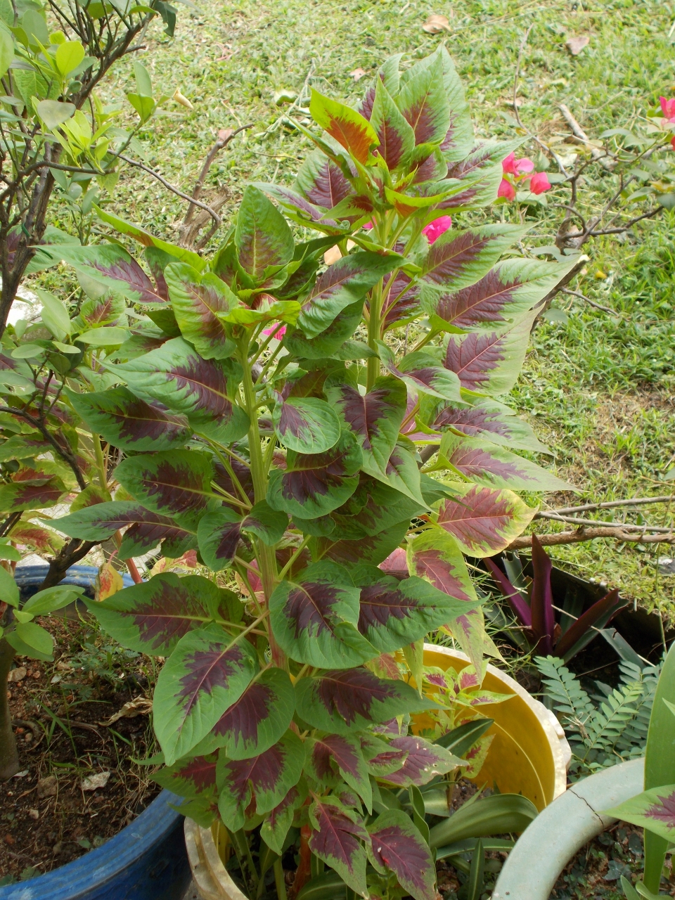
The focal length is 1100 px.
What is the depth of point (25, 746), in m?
1.199
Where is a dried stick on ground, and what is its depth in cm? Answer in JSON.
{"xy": [215, 204], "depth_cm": 140.7}
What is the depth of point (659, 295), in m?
1.910
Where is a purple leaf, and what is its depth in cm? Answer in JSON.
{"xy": [134, 526], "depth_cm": 90.6}
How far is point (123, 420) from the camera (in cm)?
83.0
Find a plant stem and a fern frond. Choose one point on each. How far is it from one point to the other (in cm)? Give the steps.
Plant stem: at (261, 492), depth ≈ 90.0 cm
Fern frond: at (613, 717), depth ≈ 114.8 cm
Gap in the image plane ≈ 42.6 cm
Depth gap = 114.8 - 90.0 = 24.8 cm
Straight-line distance = √(gap in the image plane² + depth gap²) = √(42.6² + 24.8²) = 49.3 cm
